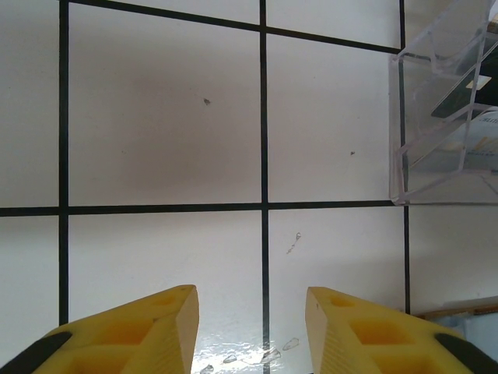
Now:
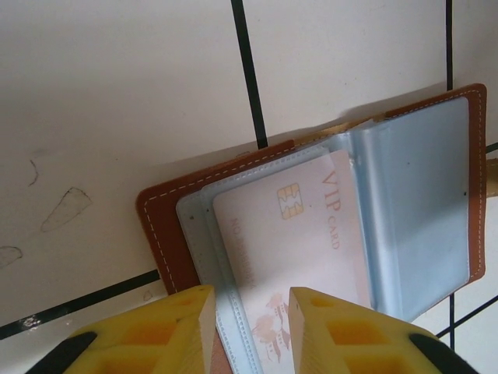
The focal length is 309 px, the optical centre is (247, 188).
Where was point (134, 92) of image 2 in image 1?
[359, 272]
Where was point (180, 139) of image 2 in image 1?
[372, 297]
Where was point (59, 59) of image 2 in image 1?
[336, 256]
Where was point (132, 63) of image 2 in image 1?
[361, 259]
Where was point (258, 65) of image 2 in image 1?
[411, 264]
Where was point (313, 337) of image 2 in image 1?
on the gripper
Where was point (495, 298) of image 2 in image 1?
out of view
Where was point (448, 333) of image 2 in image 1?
out of view
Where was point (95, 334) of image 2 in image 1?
on the gripper
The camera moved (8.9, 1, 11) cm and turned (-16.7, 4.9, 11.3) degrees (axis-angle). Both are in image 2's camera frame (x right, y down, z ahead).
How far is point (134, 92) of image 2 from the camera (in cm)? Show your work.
Match in image 1: (359, 272)
Lens distortion: small
Without the rotation = (359, 272) rotated by (16.7, -4.9, -11.3) degrees = (332, 160)
Disparity in x = 332 - 134 = 198 px
Pixels from centre = 332 - 247 = 85 px
Depth = (focal length * move right - pixels from centre * move ahead) / disparity = (309 * 8.9 - 85 * 11) / 198 = (2750.1 - 935) / 198 = 1815.1 / 198 = 9.2 cm
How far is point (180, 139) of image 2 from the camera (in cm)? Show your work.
Match in image 1: (372, 297)
Lens distortion: small
Without the rotation = (372, 297) rotated by (16.7, -4.9, -11.3) degrees = (346, 180)
Disparity in x = 346 - 180 = 166 px
Pixels from centre = 346 - 247 = 99 px
Depth = (focal length * move right - pixels from centre * move ahead) / disparity = (309 * 8.9 - 99 * 11) / 166 = (2750.1 - 1089) / 166 = 1661.1 / 166 = 10.0 cm
